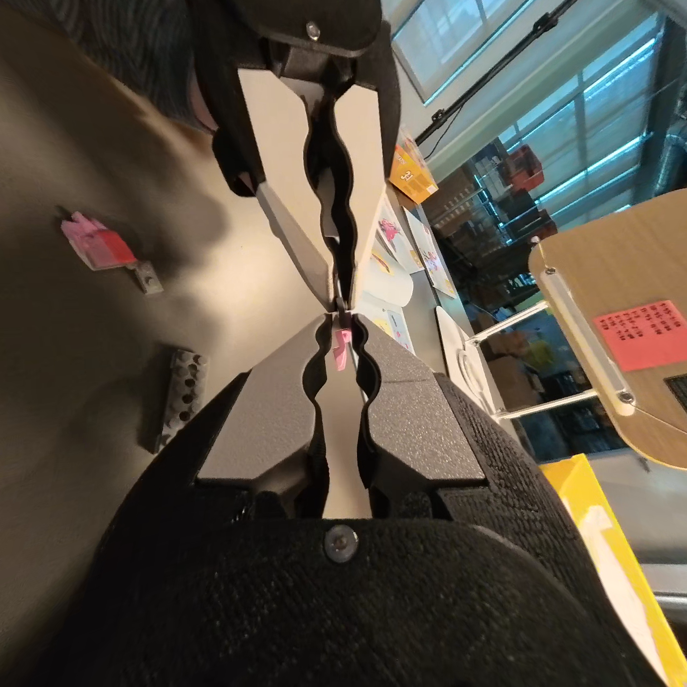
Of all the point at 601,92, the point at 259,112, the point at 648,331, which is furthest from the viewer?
the point at 601,92

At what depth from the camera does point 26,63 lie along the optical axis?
0.150 metres

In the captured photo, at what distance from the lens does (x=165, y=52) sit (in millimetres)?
147

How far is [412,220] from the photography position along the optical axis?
2.003 ft

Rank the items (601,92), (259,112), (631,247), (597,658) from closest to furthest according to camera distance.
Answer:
(597,658) → (259,112) → (631,247) → (601,92)

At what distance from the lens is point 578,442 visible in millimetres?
3488

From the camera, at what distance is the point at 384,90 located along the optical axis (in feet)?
0.448

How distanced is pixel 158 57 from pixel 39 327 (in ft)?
0.487

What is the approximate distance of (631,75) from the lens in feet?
10.715

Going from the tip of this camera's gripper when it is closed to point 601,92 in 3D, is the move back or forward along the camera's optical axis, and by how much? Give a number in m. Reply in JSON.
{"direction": "forward", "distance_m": 3.223}

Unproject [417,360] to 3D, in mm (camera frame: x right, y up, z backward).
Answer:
(26, -6, -101)

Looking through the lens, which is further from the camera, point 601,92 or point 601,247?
point 601,92

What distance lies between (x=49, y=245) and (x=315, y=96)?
0.140m

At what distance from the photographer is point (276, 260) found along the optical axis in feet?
0.775

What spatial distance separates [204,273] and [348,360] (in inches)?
5.12

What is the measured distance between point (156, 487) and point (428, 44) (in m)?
3.835

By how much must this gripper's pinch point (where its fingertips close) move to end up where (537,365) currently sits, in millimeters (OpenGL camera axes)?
(2819, -327, -4025)

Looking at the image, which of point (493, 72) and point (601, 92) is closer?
point (493, 72)

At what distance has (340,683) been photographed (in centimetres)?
3.7

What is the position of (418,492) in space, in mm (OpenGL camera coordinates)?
(17, -33, -64)

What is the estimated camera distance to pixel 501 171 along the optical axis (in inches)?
135.33

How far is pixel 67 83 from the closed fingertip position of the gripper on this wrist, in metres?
0.205

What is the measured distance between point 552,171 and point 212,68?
226.60 inches

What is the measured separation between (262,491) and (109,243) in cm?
14.1

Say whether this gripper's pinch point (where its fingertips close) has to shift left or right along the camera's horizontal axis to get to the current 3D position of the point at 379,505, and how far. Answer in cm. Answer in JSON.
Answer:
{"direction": "right", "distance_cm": 2.5}

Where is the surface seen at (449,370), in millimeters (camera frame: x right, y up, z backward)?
(154, -39, -419)

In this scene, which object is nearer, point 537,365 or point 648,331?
point 648,331
